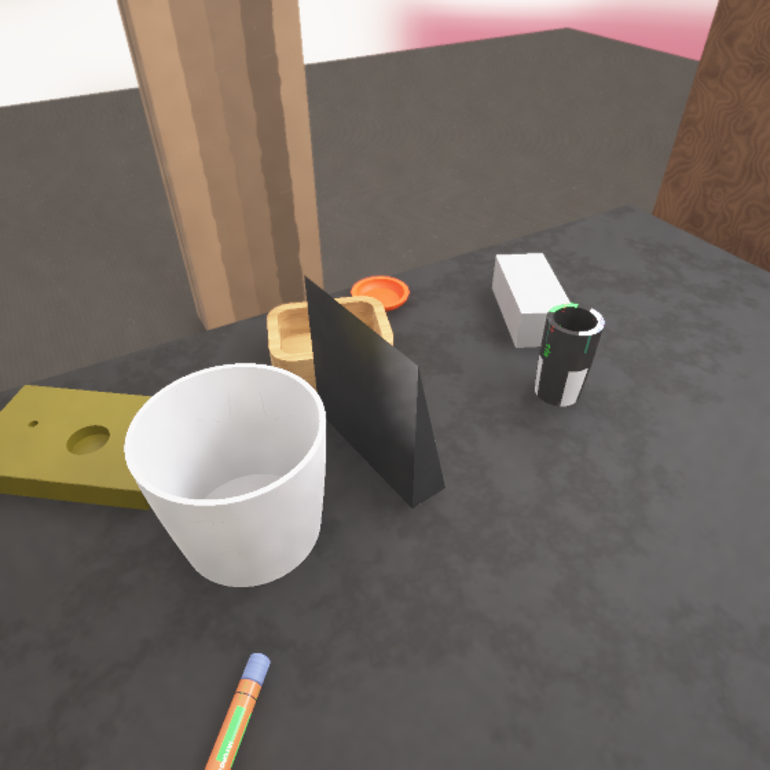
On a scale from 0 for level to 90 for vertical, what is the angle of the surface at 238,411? Roughly 84°
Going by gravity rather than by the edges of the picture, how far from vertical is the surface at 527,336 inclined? Roughly 0°
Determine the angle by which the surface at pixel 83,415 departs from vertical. Roughly 90°
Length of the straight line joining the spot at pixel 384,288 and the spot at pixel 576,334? Roughly 0.216 meters
